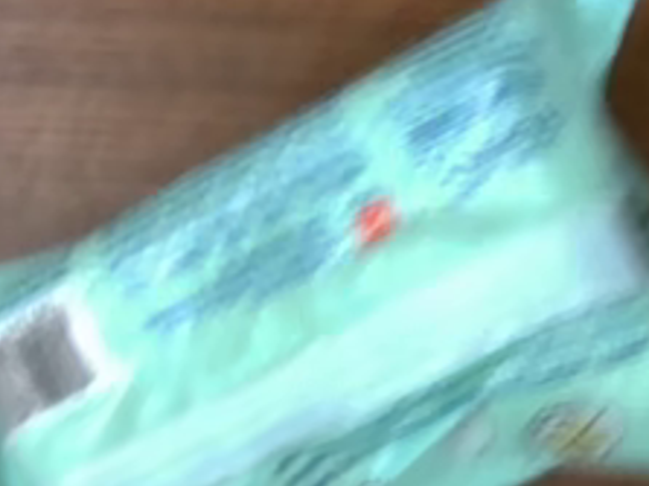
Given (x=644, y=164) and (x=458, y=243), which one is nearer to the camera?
(x=458, y=243)

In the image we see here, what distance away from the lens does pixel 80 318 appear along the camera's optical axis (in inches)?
5.66

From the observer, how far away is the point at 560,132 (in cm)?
12.8

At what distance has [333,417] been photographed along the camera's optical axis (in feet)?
0.445

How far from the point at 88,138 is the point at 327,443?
0.070 meters

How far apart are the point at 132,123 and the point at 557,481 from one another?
9.5 cm

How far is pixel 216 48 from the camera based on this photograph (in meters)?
0.168

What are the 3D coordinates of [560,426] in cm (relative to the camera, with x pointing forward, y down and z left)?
(13.6, 2.7, -3.5)

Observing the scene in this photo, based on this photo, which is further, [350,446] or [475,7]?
[475,7]

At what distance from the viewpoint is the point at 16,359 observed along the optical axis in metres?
0.147

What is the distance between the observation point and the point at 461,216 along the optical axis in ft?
0.427

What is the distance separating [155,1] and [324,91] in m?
0.032

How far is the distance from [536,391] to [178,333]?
0.171ft

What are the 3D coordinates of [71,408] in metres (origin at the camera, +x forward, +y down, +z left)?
(0.144, 0.025, 0.037)

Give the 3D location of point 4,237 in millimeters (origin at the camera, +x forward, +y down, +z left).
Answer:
(175, 0, 54)

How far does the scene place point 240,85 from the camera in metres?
0.167

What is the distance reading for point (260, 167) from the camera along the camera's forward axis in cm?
14.0

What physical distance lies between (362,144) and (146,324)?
4.0 centimetres

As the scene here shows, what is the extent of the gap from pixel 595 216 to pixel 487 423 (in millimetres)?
35

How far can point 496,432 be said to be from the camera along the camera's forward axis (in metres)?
0.138

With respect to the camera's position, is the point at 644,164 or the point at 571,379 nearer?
the point at 571,379
